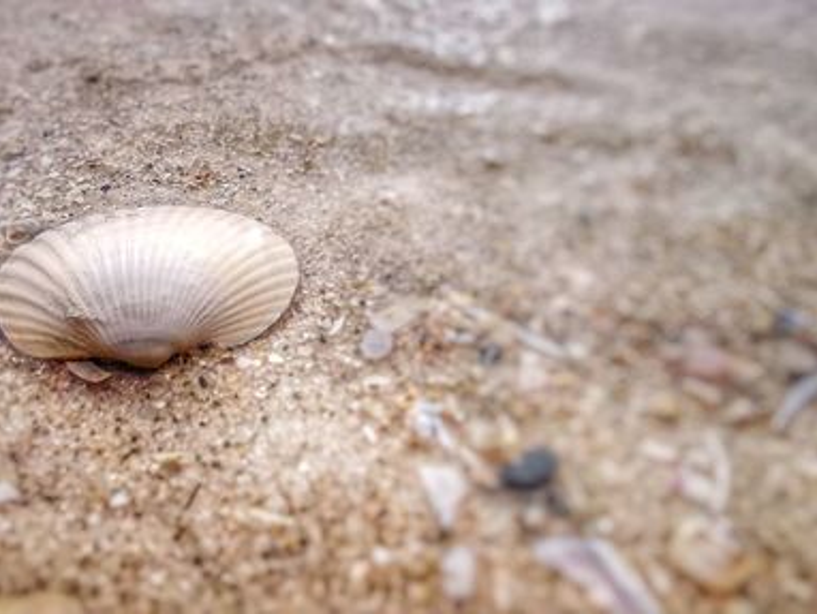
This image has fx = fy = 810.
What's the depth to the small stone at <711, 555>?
Around 3.9 inches.
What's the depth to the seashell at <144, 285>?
Around 4.3 inches.
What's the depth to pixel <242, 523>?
Around 3.9 inches.
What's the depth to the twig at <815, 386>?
Around 4.6 inches.
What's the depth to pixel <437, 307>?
Around 4.7 inches.
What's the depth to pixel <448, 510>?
Around 4.0 inches.
